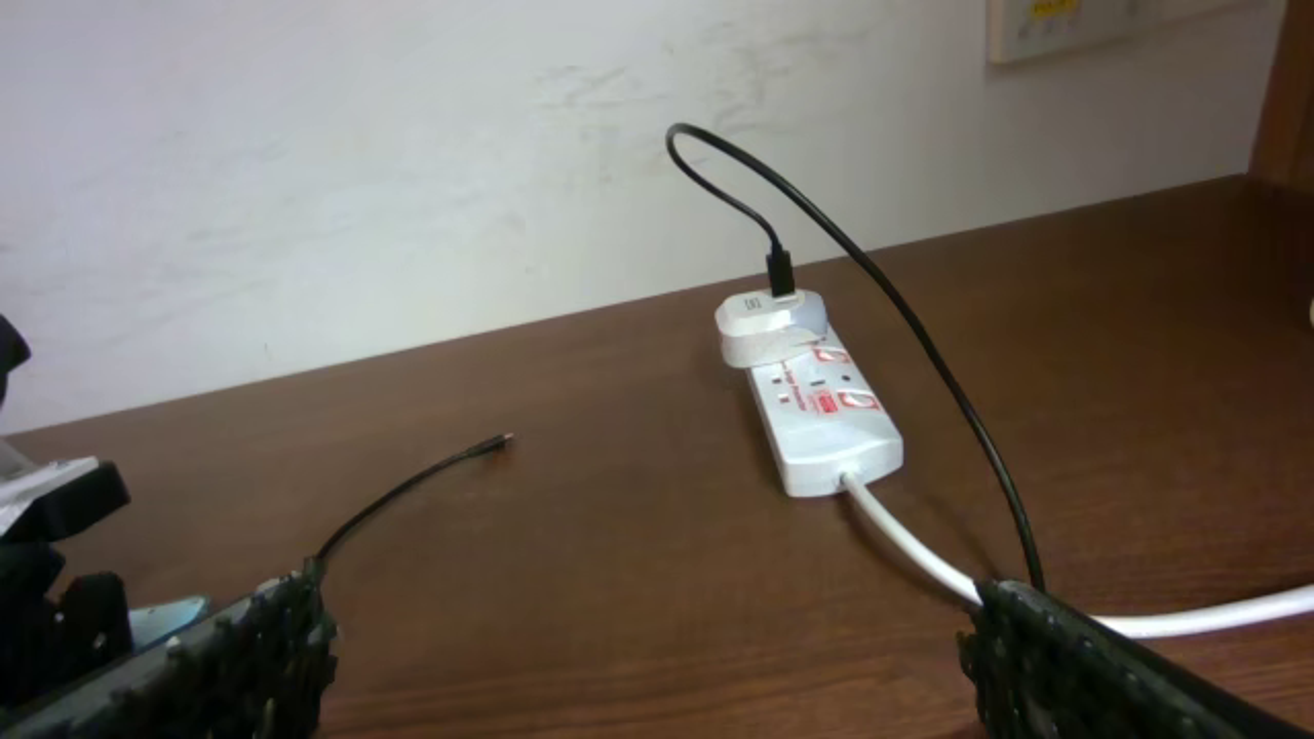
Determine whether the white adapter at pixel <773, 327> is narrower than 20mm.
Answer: Nope
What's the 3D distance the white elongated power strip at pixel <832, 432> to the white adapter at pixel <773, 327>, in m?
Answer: 0.089m
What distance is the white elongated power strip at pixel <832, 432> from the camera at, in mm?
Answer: 354mm
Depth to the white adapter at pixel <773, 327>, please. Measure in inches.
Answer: 16.4in
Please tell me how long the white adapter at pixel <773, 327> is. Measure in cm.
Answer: 6.9cm
